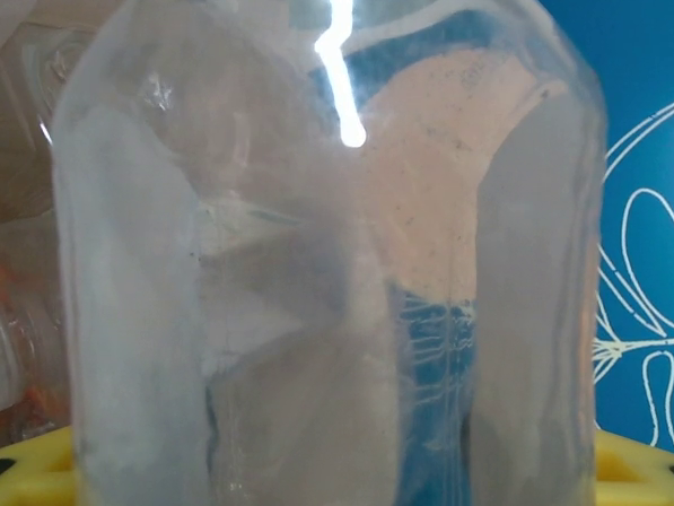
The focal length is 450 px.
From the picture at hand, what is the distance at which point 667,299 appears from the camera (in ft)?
0.753

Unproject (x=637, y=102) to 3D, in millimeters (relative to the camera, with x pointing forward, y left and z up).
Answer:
(250, -170, 85)

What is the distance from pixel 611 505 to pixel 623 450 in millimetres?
14

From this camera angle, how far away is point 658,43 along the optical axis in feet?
0.822

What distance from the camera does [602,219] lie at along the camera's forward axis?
24.9cm

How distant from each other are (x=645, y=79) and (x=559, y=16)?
6.6 centimetres

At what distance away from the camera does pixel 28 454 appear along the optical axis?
0.214 feet

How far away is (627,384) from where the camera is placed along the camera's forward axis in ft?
0.759

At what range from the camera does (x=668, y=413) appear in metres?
0.222

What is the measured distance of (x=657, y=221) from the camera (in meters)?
0.237

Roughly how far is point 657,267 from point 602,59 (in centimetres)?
12.6

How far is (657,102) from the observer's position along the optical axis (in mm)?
246

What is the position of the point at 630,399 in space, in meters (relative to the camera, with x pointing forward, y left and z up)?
(0.230, -0.153, -0.076)

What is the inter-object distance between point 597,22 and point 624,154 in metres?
0.085
